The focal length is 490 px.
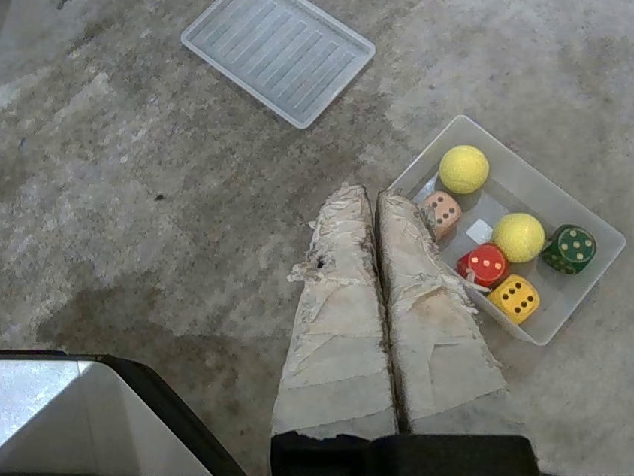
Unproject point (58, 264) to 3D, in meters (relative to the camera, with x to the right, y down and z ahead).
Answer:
(-0.368, 0.038, 0.692)

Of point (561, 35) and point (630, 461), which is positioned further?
point (561, 35)

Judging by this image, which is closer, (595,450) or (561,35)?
(595,450)

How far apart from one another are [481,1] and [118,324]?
2.400ft

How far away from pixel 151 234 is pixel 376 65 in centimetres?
42.1

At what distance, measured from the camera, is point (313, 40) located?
75.5 cm

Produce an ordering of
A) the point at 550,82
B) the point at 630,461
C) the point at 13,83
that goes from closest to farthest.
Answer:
1. the point at 630,461
2. the point at 550,82
3. the point at 13,83

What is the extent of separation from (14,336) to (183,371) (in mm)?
246

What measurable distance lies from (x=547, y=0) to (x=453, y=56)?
18.4 centimetres

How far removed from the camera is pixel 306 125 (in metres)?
0.714

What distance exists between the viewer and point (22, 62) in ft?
2.589

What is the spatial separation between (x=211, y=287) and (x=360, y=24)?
468mm

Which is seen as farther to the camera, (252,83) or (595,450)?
(252,83)

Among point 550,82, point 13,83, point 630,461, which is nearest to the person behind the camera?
point 630,461

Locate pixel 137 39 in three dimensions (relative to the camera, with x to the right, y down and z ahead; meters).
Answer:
(-0.292, -0.321, 0.783)

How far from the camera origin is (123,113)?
74.9 centimetres

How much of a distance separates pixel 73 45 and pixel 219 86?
10.32 inches

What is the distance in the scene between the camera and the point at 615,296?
0.621 m

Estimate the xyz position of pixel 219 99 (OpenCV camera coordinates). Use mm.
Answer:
(-150, -212, 741)

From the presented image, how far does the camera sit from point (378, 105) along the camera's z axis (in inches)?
28.25

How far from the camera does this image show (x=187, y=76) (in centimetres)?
75.7

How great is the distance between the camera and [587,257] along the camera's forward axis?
588 millimetres

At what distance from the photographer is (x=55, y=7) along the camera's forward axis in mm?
814
